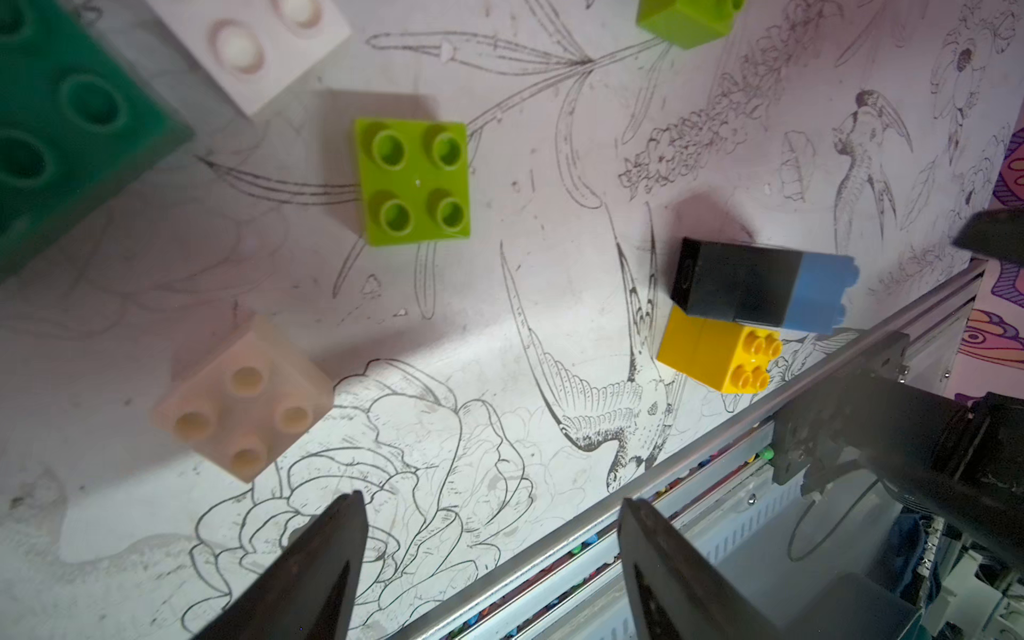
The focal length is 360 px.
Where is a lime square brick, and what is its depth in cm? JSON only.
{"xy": [414, 163], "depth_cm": 10.1}
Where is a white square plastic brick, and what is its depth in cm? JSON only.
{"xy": [257, 394], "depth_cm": 9.9}
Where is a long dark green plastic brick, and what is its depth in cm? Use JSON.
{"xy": [87, 132], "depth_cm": 7.2}
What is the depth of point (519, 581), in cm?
19.8
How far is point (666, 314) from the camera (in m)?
0.197
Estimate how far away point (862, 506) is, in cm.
44.4
